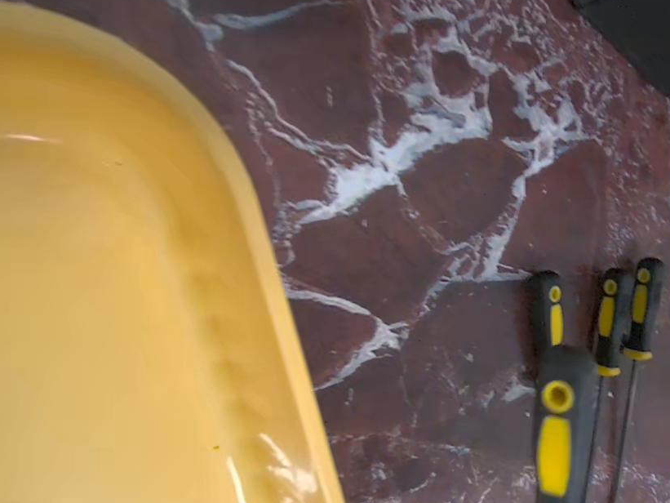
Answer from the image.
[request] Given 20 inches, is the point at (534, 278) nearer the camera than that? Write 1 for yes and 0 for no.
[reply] 1
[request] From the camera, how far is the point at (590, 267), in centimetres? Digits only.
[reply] 31.0
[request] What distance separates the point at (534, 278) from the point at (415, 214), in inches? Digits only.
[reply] 3.1
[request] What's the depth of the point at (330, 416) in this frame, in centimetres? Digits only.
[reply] 24.1
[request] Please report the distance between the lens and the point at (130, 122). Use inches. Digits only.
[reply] 7.0
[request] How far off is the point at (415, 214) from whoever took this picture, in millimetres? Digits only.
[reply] 256
